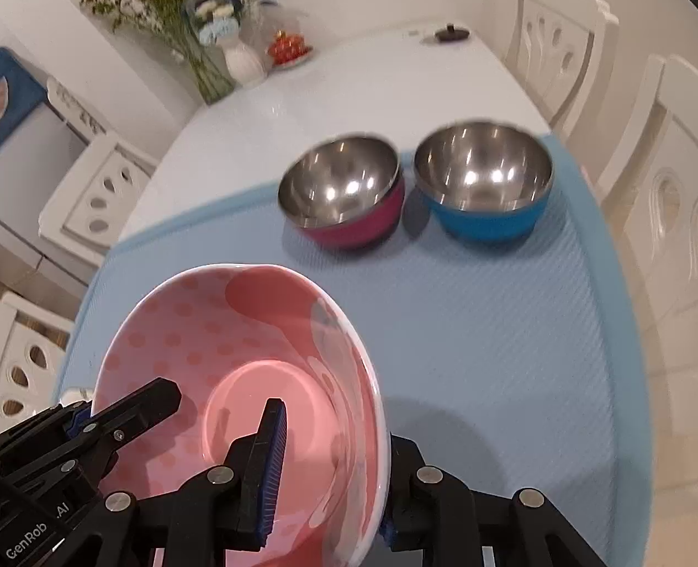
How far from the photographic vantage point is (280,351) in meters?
0.153

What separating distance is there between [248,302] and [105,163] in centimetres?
82.7

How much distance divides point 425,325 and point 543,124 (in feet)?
1.063

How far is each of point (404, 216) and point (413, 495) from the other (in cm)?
28.0

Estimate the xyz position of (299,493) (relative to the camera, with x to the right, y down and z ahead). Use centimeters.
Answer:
(-2.1, 9.3, 12.9)

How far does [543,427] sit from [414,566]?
125 mm

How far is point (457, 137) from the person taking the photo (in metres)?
0.279

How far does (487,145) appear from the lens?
0.888 feet

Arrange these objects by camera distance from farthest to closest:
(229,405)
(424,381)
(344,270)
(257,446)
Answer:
(344,270) > (424,381) > (229,405) > (257,446)

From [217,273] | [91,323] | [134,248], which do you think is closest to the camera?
[217,273]

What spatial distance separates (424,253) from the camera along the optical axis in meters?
0.290

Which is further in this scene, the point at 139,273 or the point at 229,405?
the point at 139,273

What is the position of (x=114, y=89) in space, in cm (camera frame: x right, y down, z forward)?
(-61.2, -56.1, 64.6)

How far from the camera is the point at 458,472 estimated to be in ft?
0.619

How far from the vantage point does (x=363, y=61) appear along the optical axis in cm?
61.3

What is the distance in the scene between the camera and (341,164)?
0.326 meters

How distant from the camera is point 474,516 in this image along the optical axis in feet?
0.187

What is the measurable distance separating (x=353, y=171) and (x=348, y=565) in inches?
12.50

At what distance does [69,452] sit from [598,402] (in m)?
0.292

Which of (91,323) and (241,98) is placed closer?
(91,323)

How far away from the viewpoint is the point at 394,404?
0.230 m

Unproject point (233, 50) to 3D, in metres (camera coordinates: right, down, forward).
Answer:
(-0.269, -0.605, 0.677)

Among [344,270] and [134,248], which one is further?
[134,248]
